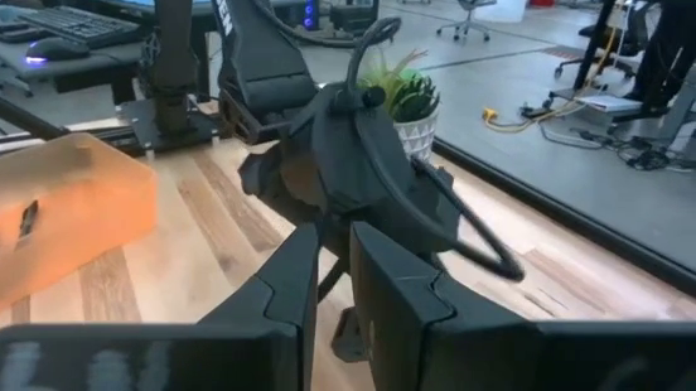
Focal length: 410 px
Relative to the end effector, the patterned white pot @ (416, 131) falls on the right.
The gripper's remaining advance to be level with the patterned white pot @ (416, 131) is 0.359 meters.
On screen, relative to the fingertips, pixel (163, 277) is lower.
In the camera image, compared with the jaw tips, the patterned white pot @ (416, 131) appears higher.
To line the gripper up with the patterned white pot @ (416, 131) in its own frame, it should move 0.130 meters to the right and 0.073 meters down.
